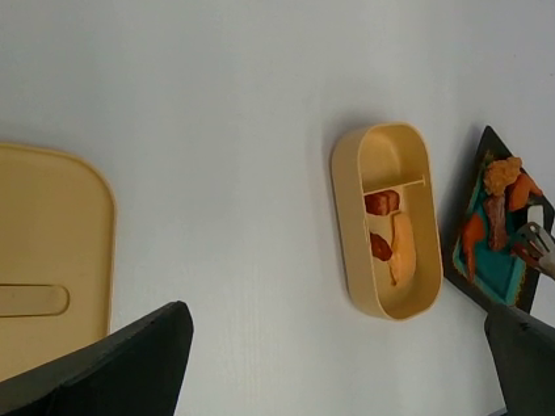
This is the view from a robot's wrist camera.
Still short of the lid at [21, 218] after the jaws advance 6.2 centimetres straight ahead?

yep

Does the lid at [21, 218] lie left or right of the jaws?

left

